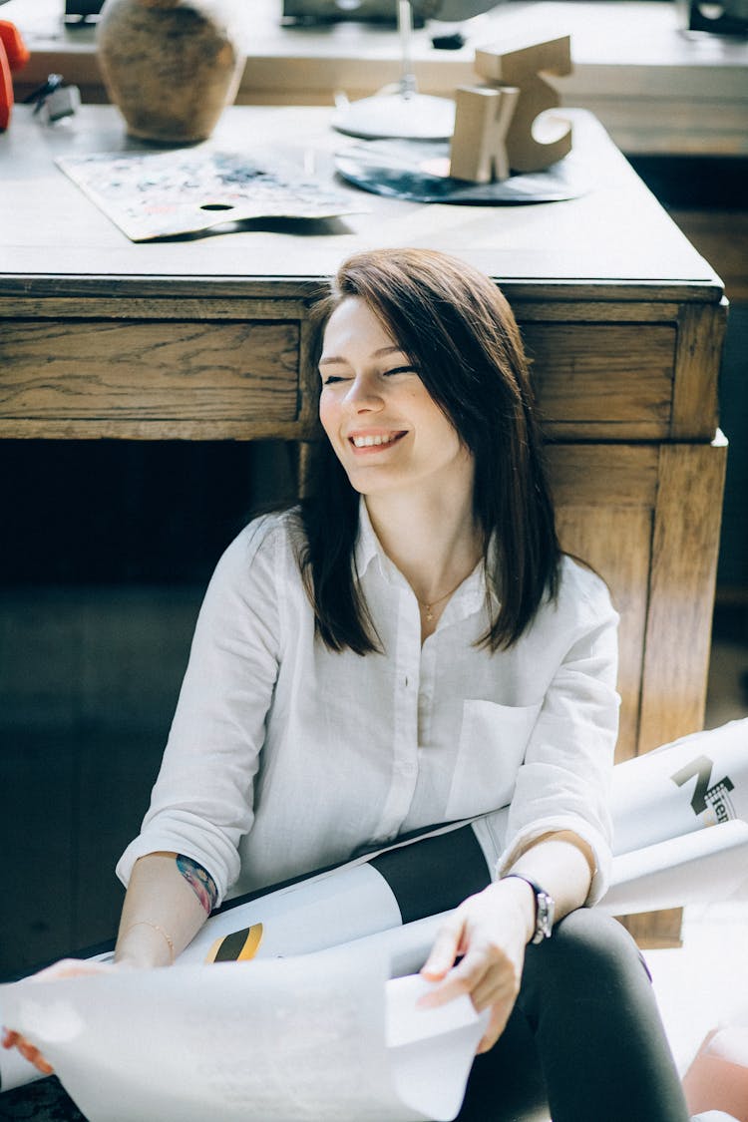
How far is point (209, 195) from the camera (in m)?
2.953
